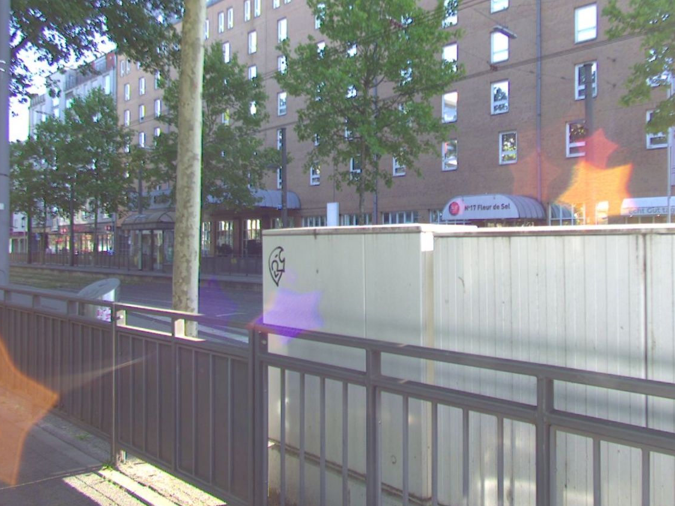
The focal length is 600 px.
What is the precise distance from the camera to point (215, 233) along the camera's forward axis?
173 feet

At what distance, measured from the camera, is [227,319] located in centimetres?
1371

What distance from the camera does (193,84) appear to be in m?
4.22

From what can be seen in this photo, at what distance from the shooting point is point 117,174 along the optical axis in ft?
131

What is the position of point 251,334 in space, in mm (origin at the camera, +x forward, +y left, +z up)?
(10163, 1434, -1328)

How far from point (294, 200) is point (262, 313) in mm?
29920

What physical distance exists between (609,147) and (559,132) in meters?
2.71

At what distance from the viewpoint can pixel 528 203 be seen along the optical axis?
96.7 ft

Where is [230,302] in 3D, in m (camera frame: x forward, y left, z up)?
(18.40, 3.24, -1.45)

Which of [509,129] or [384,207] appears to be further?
[384,207]

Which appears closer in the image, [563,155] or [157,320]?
[157,320]

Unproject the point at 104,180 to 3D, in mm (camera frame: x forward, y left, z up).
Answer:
(40070, 15255, 4663)

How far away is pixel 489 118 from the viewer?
32.4 m

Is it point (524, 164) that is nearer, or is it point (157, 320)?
point (157, 320)

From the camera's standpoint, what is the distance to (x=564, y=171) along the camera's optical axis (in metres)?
29.4

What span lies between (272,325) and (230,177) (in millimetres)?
20054

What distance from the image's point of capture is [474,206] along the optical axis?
98.3 feet

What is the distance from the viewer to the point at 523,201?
29335mm

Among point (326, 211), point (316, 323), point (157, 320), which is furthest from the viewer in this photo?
point (326, 211)

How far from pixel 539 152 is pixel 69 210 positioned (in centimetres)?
3239

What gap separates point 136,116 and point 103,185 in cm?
2819

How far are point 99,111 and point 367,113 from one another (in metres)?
26.8

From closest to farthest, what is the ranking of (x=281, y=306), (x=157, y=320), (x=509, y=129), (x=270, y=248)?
(x=270, y=248), (x=157, y=320), (x=281, y=306), (x=509, y=129)
